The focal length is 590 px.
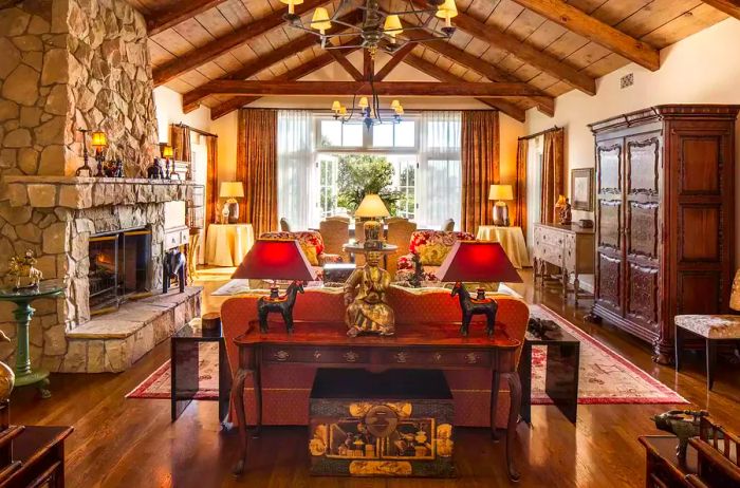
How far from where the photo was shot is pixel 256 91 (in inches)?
341

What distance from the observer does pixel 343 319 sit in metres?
3.07

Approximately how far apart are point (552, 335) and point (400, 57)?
6.64m

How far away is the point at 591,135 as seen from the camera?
25.0ft

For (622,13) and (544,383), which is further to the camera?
(622,13)

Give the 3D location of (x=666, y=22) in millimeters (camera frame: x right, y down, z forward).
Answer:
(2634, -1967, 5207)

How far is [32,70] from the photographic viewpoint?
4.26 meters

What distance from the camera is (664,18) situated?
16.9 ft

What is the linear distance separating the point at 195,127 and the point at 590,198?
20.0 ft

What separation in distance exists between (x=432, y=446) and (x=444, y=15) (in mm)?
2562

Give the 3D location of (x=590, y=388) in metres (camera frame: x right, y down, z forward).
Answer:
(1.49, 0.98, 3.97)

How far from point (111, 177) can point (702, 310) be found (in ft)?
15.6

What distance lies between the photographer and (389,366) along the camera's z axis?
265 cm

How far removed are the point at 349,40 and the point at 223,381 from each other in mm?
7505

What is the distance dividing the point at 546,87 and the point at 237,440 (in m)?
7.32

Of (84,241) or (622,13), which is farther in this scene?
(622,13)

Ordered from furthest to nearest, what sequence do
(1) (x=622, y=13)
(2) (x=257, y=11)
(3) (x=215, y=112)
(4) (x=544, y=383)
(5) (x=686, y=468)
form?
(3) (x=215, y=112) → (2) (x=257, y=11) → (1) (x=622, y=13) → (4) (x=544, y=383) → (5) (x=686, y=468)

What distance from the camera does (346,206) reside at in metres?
10.5

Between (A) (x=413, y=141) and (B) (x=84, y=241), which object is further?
(A) (x=413, y=141)

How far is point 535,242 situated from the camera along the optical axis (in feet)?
28.2

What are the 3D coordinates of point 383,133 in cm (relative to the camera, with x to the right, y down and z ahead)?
(24, -199, 1058)

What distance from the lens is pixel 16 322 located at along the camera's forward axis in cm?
401

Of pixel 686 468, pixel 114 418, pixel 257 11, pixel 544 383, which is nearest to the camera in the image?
pixel 686 468
